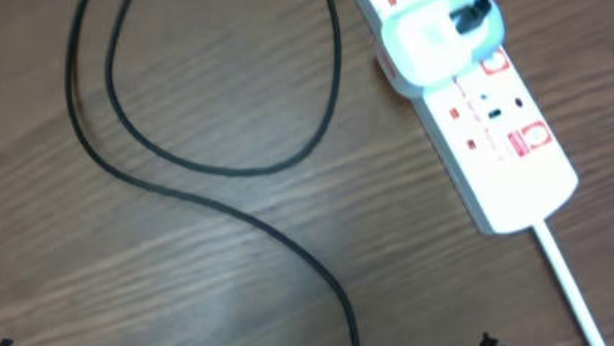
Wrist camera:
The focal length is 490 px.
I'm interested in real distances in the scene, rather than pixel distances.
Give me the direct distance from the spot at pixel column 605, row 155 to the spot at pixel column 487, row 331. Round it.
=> Somewhere around 6 inches.
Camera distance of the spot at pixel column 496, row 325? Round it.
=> About 13 inches from the camera.
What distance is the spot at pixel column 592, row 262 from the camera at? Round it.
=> I'd estimate 13 inches.
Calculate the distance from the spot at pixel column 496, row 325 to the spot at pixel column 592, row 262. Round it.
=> roughly 3 inches
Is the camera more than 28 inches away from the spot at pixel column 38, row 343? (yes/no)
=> No
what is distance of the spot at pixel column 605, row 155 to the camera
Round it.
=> Close to 14 inches.
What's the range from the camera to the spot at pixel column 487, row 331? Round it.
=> It's 13 inches away.
